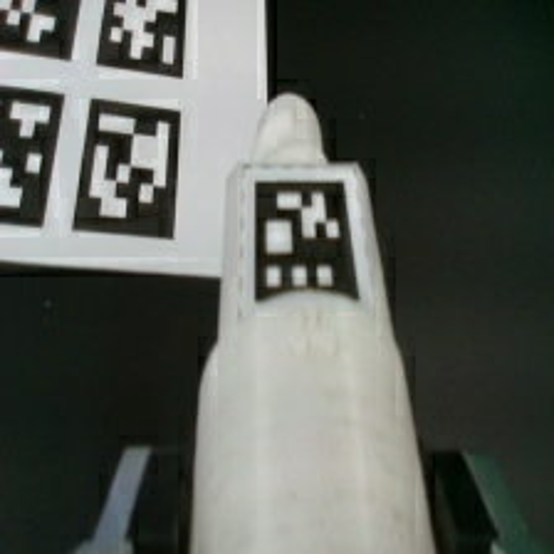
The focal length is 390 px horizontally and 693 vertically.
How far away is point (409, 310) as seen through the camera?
0.204 metres

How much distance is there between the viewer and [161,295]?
182 mm

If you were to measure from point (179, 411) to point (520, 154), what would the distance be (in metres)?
0.227

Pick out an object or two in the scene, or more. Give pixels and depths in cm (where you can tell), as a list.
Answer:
- short thick white post (302,347)
- marker board (100,124): 20.0 cm

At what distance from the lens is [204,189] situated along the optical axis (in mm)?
200

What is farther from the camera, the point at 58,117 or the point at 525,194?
the point at 525,194

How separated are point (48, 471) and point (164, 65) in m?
0.129

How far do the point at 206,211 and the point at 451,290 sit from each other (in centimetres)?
13.3

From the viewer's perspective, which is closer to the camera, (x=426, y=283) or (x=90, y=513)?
(x=90, y=513)

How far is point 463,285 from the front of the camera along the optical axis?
0.214 m

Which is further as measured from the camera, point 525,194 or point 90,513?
point 525,194

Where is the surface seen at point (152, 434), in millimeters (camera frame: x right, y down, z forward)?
(-54, 38, 164)

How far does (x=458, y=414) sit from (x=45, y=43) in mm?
238

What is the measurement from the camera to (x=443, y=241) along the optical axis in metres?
0.221

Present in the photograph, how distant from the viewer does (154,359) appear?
0.568 ft

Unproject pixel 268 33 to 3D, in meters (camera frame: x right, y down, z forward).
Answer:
(-0.008, -0.083, 0.241)

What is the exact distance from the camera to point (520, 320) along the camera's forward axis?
8.42 inches

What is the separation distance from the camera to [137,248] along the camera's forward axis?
0.185 meters
